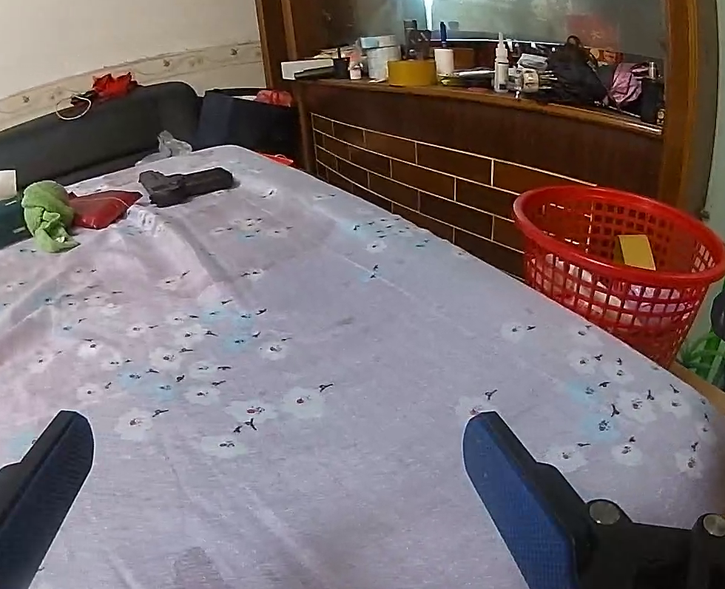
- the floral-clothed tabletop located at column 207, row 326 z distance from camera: 0.304 m.
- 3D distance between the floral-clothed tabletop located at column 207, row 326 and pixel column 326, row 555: 0.190 m.
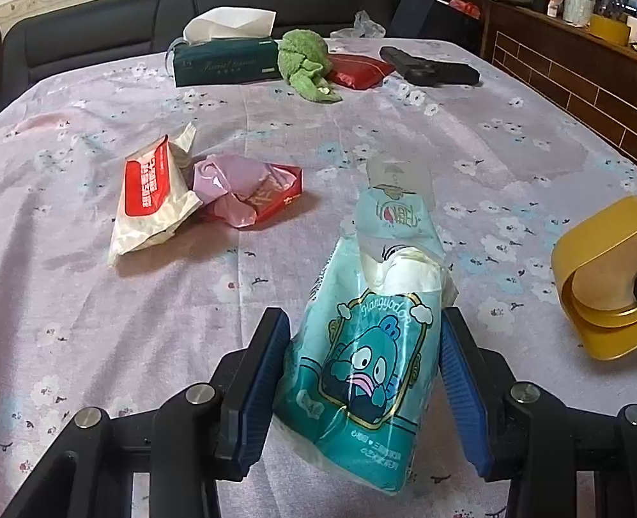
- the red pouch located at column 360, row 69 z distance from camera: 0.479 m.
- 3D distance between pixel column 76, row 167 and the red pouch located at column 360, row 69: 0.371 m.
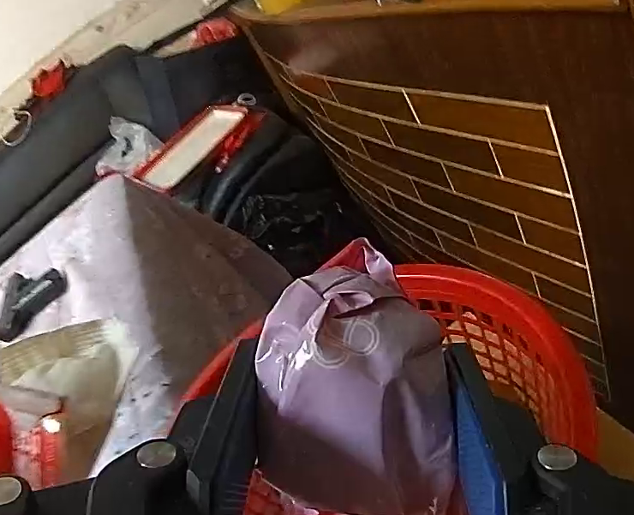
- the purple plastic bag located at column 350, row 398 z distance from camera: 0.097 m.
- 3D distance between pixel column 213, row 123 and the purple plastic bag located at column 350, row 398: 1.274 m.
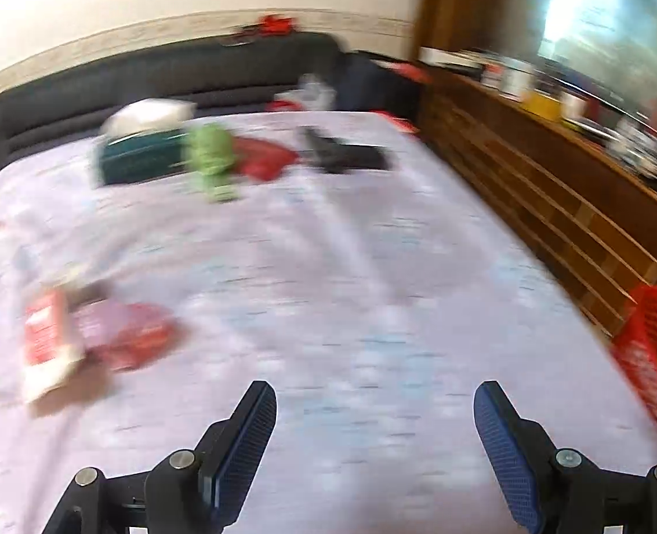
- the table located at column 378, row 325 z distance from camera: 0.285 m.
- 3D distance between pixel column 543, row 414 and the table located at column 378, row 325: 0.154 m.
